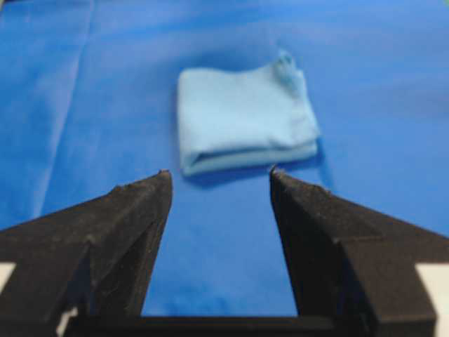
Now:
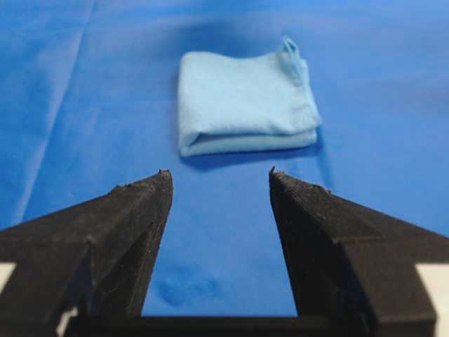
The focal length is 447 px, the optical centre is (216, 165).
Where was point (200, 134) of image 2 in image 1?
[201, 152]
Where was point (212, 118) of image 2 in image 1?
[211, 136]
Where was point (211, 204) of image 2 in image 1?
[215, 222]
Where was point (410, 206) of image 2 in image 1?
[413, 214]
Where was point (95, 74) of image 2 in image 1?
[94, 96]
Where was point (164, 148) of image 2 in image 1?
[166, 168]
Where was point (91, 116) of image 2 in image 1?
[93, 140]
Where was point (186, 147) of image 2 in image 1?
[189, 166]
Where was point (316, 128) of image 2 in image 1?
[316, 140]
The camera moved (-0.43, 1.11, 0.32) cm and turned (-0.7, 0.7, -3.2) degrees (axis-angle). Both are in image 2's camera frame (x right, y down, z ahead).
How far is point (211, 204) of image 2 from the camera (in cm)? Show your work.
In image 1: (215, 222)
Lens distortion: small
Without the rotation = (215, 222) rotated by (0.7, -0.7, 3.2) degrees = (207, 216)
Disparity in y = 216 - 204 = 12 px
Pixels from centre = 216 - 165 = 51 px
Depth = (focal length * move down - pixels from centre * move ahead) / disparity = (447 * 1.11 - 51 * 0.32) / 12 = (496.17 - 16.32) / 12 = 479.85 / 12 = 40.0 cm
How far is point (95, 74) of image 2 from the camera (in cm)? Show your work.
In image 1: (94, 96)
Lens distortion: small
Without the rotation = (94, 96) rotated by (0.7, -0.7, 3.2) degrees = (92, 83)
Disparity in y = 83 - 74 = 9 px, too small to triangulate
Depth by eye: about 55.6 cm
